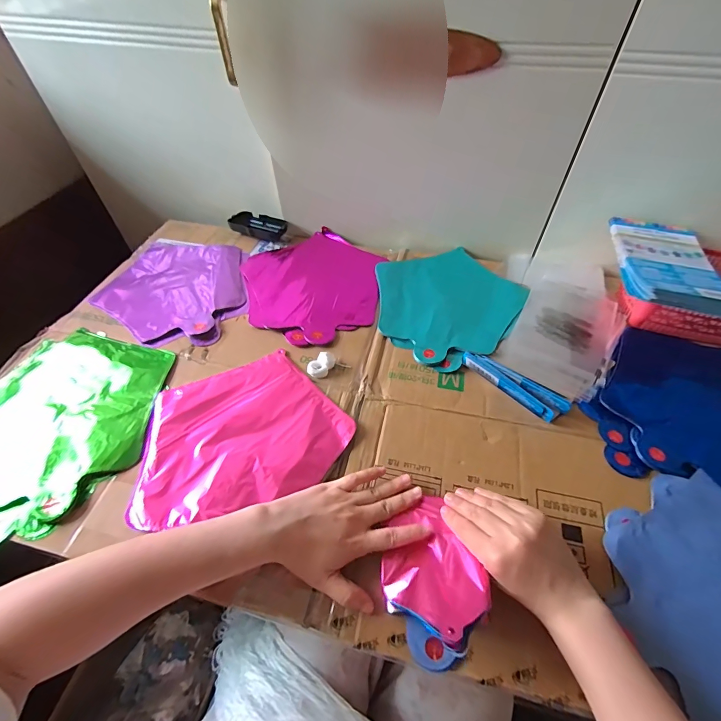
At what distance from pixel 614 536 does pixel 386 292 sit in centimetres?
41.7

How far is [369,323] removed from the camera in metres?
0.559

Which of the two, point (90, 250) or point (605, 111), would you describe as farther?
point (90, 250)

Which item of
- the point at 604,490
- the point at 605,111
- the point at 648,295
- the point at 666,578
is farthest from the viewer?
the point at 605,111

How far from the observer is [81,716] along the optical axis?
0.656 metres

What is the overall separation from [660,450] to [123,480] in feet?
1.949

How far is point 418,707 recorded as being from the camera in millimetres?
393

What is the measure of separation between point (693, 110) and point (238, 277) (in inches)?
27.56

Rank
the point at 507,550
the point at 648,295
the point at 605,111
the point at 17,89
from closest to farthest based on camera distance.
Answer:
the point at 507,550, the point at 648,295, the point at 605,111, the point at 17,89

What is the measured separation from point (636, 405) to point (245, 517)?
0.467m

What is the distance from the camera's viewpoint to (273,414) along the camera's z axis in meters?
0.450

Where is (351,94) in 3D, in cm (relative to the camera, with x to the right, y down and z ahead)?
(-1.4, -42.1, 58.6)

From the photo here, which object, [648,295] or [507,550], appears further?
[648,295]

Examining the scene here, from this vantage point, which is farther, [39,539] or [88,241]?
[88,241]

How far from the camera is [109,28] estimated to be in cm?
83.2

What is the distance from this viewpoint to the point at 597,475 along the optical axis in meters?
0.404

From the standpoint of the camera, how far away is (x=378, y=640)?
32.1cm

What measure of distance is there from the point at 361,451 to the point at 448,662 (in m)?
0.201

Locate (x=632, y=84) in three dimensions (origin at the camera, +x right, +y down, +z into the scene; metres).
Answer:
(0.384, -0.391, 0.524)

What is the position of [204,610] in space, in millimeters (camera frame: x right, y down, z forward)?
(-324, 517, 767)

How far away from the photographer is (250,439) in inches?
16.94

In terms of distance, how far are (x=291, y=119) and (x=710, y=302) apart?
63.3cm

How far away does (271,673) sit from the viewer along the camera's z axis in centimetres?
40.2
